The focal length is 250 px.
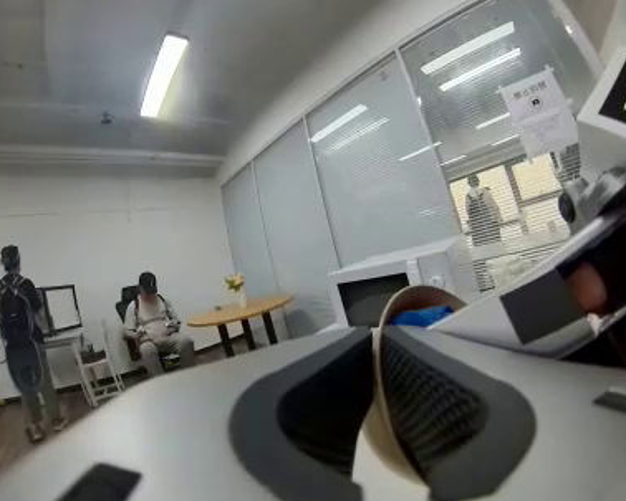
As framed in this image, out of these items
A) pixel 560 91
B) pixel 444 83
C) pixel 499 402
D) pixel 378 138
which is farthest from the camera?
pixel 378 138

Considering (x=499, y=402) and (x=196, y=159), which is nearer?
(x=499, y=402)

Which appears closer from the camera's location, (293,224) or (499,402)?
(499,402)

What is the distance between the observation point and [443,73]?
1197mm

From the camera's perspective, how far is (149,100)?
2.11 metres

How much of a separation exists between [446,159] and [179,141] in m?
3.61

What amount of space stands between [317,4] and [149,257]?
12.038 ft

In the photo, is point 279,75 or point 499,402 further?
point 279,75

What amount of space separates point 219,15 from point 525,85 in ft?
9.48

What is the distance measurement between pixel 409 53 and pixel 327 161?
1123 millimetres

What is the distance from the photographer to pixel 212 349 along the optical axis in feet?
11.17

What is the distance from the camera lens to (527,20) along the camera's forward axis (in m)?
0.70

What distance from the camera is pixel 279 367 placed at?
8.0 cm

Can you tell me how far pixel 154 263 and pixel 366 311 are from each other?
3.33 metres

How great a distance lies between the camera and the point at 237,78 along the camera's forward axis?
289.8cm

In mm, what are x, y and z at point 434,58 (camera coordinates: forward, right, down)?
(1209, 769, -1272)

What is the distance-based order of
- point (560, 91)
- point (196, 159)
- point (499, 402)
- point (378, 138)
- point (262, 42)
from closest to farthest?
point (499, 402) < point (560, 91) < point (378, 138) < point (262, 42) < point (196, 159)

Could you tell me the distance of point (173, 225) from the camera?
3.46 meters

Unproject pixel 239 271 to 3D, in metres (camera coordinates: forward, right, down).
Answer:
(3.715, -1.068, 0.325)

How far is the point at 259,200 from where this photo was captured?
3.05 metres

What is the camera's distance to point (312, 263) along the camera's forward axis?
245.6 cm

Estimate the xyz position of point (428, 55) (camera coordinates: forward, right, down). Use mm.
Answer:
(1235, 736, -1318)

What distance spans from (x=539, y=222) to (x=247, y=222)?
314.2cm
